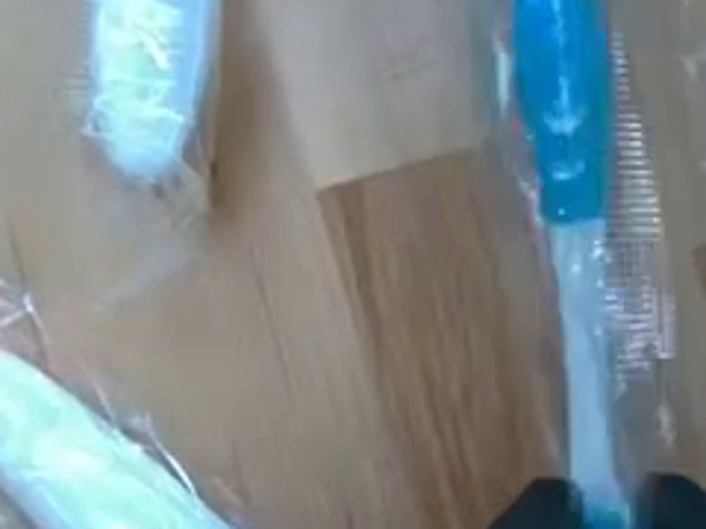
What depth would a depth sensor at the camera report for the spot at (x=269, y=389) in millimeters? approximately 117 mm
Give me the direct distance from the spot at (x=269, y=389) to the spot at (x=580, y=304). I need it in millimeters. approximately 39 mm
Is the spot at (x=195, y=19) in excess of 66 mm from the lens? yes
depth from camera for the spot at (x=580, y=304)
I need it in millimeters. approximately 116 mm
